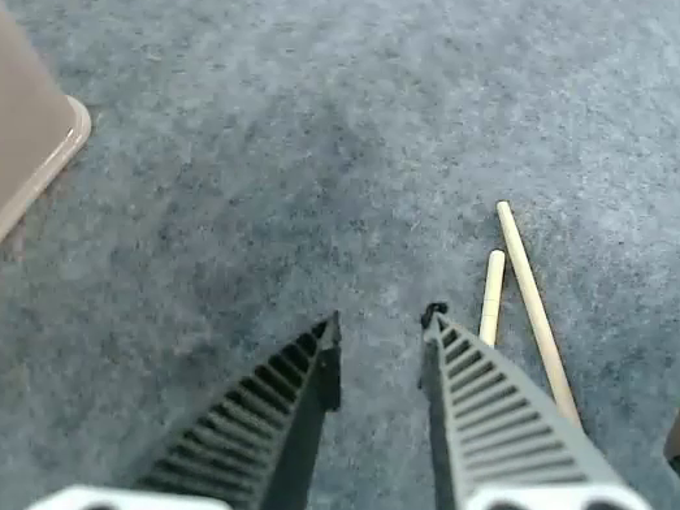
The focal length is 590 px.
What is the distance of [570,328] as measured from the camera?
0.675ft

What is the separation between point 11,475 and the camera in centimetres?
19.9

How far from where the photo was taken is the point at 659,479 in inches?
7.18

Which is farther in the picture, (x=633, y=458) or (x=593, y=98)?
(x=593, y=98)

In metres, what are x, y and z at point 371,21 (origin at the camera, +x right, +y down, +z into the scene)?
(0.015, -0.111, 0.277)

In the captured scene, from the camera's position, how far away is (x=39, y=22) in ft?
0.969

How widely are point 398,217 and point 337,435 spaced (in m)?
0.085

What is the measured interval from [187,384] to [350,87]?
14.3 cm

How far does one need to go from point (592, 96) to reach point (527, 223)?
0.072m

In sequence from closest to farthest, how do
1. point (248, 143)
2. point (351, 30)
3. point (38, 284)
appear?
1. point (38, 284)
2. point (248, 143)
3. point (351, 30)

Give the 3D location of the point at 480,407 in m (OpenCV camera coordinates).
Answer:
(0.024, 0.026, 0.099)

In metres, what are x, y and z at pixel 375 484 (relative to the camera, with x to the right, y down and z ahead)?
(0.011, 0.073, 0.189)

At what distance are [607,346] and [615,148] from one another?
3.42 inches

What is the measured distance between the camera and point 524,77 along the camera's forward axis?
0.257 m

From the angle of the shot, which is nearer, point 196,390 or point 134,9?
point 196,390

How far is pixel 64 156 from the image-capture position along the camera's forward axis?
0.251 metres

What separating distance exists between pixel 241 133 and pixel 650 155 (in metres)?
0.171

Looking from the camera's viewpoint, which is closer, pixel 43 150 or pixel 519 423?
pixel 519 423

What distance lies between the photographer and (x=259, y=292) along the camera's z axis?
22.0cm

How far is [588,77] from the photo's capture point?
255 millimetres

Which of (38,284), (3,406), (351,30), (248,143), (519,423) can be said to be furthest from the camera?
(351,30)

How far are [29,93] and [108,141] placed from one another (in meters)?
0.040

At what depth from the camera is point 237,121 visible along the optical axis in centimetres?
25.7
